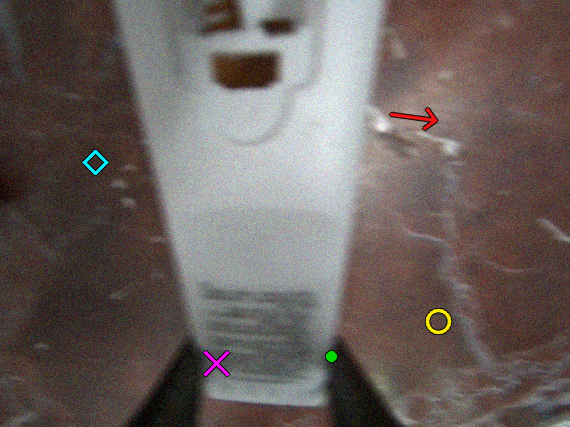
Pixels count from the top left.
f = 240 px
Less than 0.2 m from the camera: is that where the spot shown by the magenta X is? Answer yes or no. Yes.
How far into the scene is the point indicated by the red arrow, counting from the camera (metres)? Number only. 0.069
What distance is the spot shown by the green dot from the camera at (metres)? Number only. 0.084
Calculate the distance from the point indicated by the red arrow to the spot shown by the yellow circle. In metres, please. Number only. 0.078
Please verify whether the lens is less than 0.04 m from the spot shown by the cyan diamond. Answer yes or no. No.
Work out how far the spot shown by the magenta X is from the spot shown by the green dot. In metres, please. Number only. 0.039
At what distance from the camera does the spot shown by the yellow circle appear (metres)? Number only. 0.105
